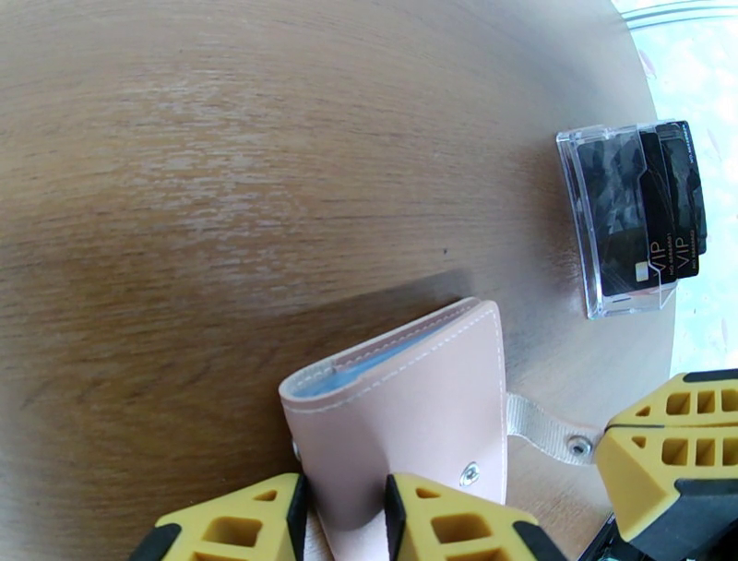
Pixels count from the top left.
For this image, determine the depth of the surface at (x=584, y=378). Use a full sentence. From the lens, the surface at (x=584, y=378) is about 188 millimetres away.
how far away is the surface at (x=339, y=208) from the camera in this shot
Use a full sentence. The range from the camera to the surface at (x=339, y=208) is 97 millimetres.
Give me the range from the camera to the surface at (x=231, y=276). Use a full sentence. In this image, the depth of the surface at (x=231, y=276) is roughly 83 millimetres.
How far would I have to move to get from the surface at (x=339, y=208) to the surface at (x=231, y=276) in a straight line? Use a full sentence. The 3D distance between the surface at (x=339, y=208) and the surface at (x=231, y=276) comes to 32 millimetres.
